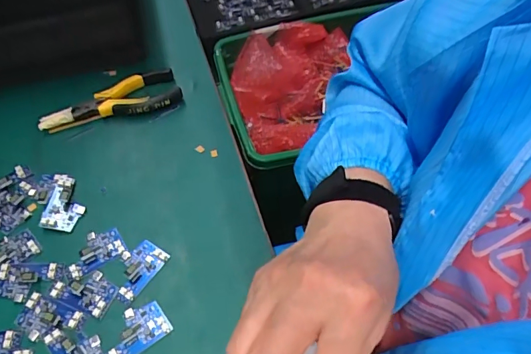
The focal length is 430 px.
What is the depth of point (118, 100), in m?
0.487
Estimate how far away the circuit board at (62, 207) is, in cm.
43.1
